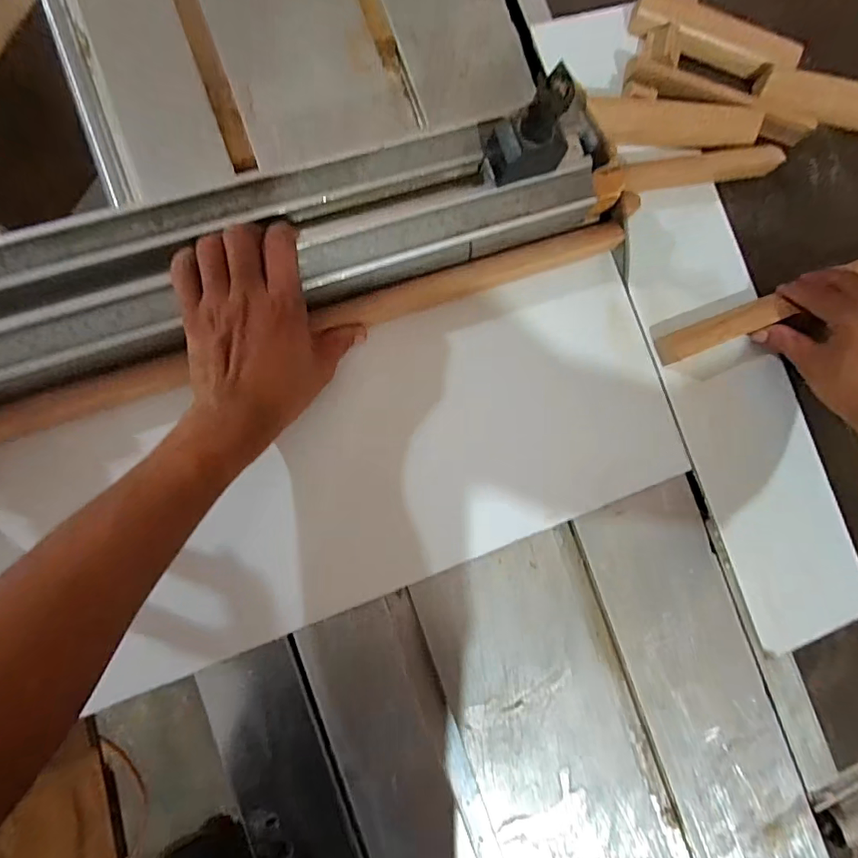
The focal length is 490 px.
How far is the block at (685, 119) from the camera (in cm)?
44.4
